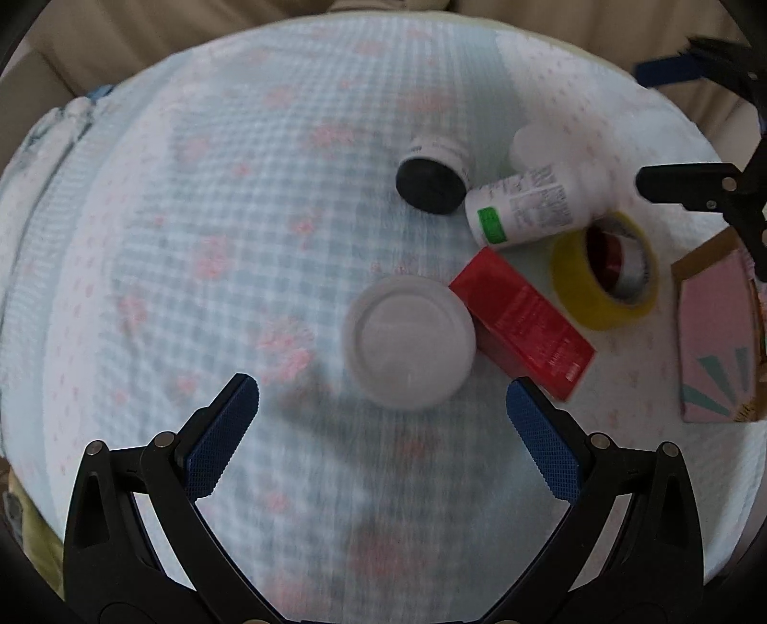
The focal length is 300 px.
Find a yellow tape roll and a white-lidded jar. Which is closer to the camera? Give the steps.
Yellow tape roll: pixel (605, 271), depth ≈ 17.6 cm
White-lidded jar: pixel (410, 342), depth ≈ 14.9 cm
Compare the depths: 14.9 < 17.6
Closer to the camera: white-lidded jar
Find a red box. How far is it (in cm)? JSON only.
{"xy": [525, 323], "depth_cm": 16.5}
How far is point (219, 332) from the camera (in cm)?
20.5
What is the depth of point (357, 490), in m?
0.170
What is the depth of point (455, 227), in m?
0.230
